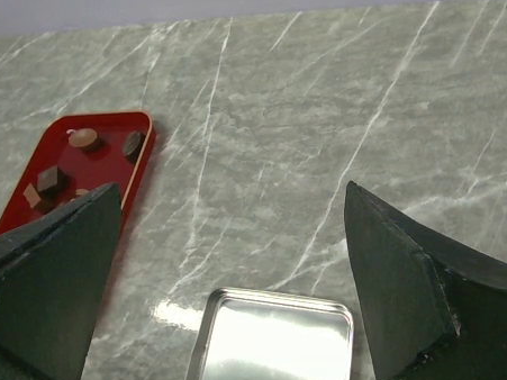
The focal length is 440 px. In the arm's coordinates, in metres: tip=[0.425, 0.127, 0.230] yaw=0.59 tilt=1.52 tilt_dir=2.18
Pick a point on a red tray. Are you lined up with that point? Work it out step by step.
Red tray: at (91, 170)
Spot straight below the gripper: (356, 338)
Error right in the image ≈ -0.274 m
Error up in the image ≈ 0.200 m
Image right, in the arm's axes = (cos(yaw), sin(yaw)) = (cos(0.59), sin(0.59)) = (0.831, 0.556)
Image up, in the arm's axes = (-sin(yaw), cos(yaw)) = (-0.556, 0.831)
Move = error right × image right + error up × image up = -0.274 × (0.831, 0.556) + 0.200 × (-0.556, 0.831) = (-0.339, 0.014) m
New position = tip + move = (0.425, 0.127) + (-0.339, 0.014) = (0.086, 0.141) m
Length of the move = √((-0.339)² + 0.014²) = 0.339 m
Lined up (within 0.02 m)? 0.339 ≥ 0.02, so no
